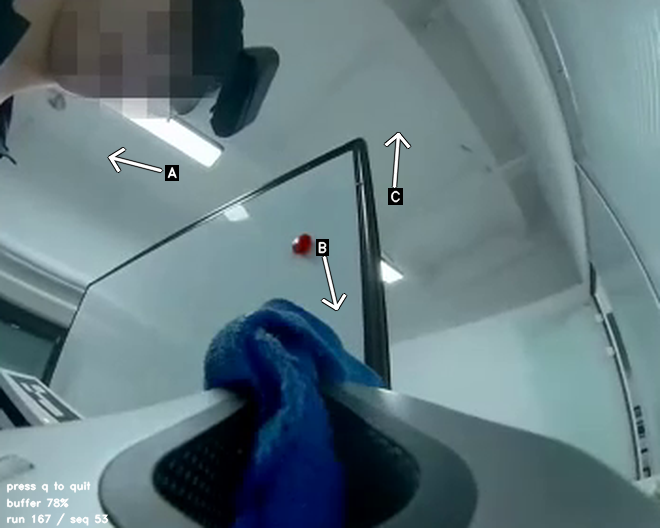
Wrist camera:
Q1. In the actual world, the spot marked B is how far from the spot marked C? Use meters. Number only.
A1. 2.28

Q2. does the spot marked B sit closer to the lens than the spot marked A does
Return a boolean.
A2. True

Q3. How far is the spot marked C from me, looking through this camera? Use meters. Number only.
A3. 2.21

